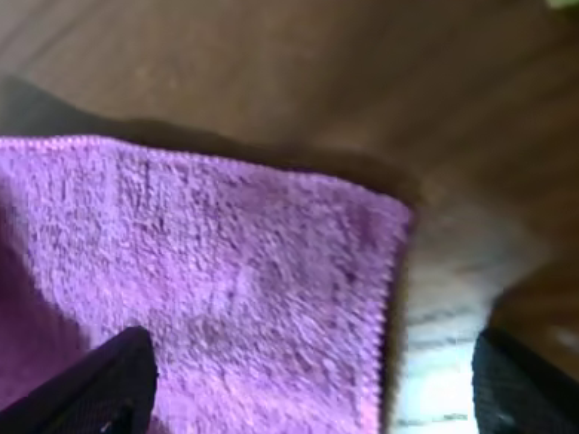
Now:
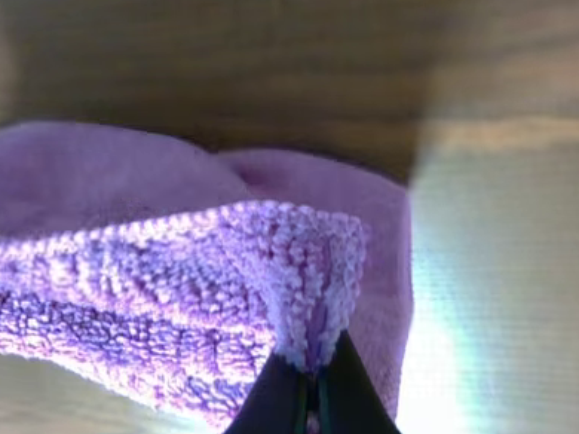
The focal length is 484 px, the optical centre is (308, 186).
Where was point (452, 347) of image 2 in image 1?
out of view
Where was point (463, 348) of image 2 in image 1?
out of view
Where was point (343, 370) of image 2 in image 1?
on the gripper
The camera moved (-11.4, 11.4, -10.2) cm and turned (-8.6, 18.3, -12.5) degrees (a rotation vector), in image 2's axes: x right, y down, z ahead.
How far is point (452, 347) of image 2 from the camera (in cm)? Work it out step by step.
Same point in image 1: out of view, so can't triangulate
Depth by eye ≈ 26.2 cm
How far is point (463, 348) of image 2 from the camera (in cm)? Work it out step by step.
Same point in image 1: out of view, so can't triangulate
Depth by eye ≈ 26.0 cm
